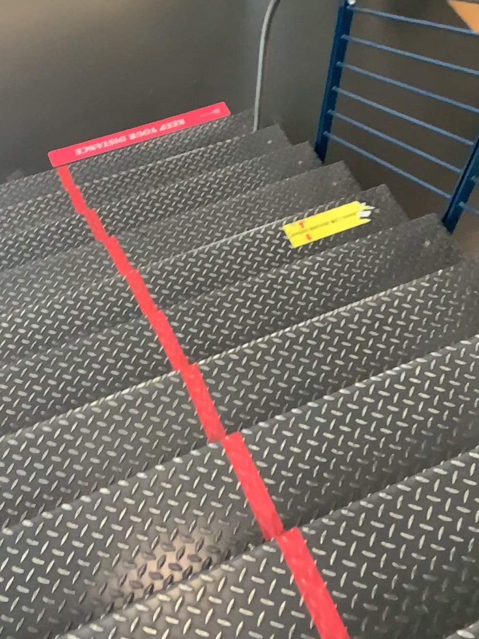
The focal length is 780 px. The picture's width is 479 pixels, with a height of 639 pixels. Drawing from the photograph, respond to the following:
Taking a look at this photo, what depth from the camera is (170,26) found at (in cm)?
458

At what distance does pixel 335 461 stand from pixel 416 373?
1.11 feet

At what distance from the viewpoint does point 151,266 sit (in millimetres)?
2760

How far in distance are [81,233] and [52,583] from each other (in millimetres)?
1736

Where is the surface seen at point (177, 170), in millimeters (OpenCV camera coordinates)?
(-284, -679, 3534)

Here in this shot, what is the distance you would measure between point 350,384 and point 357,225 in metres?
0.93

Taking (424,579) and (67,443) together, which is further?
(67,443)

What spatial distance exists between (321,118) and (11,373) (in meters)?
2.45

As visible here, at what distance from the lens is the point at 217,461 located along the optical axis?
73.2 inches

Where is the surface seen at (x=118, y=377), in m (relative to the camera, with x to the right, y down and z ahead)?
(-0.35, 0.16, 2.26)

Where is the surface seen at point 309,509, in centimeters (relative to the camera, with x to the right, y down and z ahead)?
(15, 41, 172)

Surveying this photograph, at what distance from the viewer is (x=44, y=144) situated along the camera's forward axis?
4098 mm

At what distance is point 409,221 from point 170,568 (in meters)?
1.59

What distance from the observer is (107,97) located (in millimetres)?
4276

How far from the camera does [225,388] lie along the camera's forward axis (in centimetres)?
210

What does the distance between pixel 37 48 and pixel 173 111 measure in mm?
932

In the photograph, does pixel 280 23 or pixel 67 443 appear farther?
pixel 280 23

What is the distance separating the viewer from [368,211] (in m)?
2.86

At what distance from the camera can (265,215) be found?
3022mm

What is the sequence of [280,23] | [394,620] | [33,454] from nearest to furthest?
[394,620] → [33,454] → [280,23]

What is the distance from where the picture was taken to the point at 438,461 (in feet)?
5.64

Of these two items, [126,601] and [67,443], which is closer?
[126,601]

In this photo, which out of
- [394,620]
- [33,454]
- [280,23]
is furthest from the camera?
[280,23]
